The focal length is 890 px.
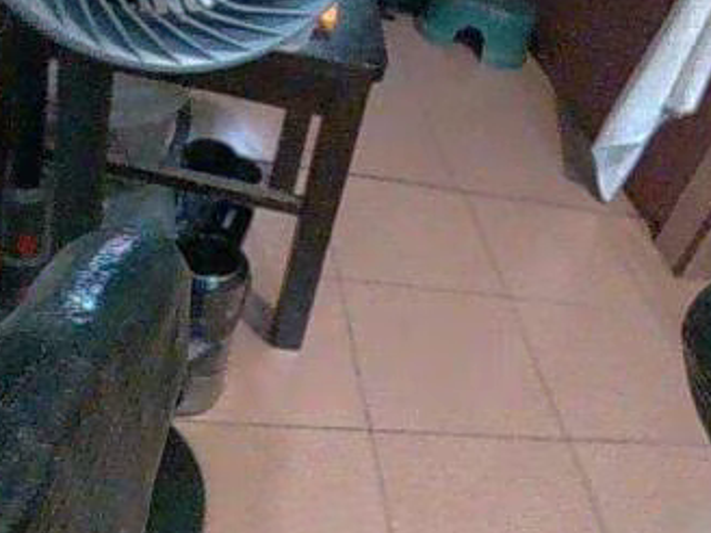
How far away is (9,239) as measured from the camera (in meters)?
0.92

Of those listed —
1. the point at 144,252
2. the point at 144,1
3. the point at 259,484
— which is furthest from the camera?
the point at 259,484

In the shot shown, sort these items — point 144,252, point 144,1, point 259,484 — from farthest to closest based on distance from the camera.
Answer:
point 259,484 → point 144,1 → point 144,252

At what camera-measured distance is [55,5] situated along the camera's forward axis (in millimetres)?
441

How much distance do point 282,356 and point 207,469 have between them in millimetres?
189

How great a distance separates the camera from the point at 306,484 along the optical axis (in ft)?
3.17

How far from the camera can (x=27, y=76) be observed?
0.82m

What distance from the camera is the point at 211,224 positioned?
3.198 ft

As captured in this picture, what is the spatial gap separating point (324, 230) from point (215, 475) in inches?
11.32

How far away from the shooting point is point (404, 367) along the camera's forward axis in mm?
1131

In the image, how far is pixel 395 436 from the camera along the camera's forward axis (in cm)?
104.3

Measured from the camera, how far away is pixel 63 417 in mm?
67

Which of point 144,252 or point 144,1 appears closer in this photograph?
point 144,252

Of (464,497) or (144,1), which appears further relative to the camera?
(464,497)

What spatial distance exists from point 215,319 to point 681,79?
36.38 inches

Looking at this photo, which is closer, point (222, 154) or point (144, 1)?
point (144, 1)

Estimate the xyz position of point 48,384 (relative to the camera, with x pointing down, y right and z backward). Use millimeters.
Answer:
(9, -23, -69)

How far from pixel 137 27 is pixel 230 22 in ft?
0.17

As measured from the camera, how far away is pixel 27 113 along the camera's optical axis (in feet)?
2.75

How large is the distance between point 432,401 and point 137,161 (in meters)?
0.46

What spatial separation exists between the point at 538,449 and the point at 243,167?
0.51 metres

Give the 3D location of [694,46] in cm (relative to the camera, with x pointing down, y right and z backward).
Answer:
(-36.0, 55.6, -140.6)

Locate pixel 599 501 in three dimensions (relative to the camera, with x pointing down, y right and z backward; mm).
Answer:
(282, 293, -1054)
